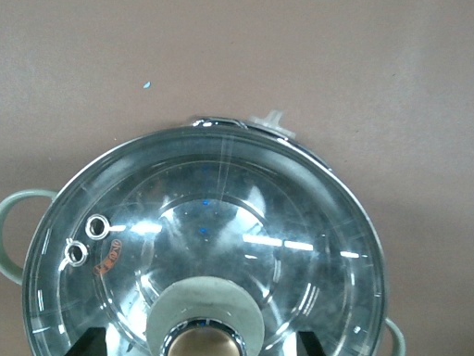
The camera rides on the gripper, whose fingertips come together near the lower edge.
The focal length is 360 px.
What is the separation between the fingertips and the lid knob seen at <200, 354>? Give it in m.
0.016m
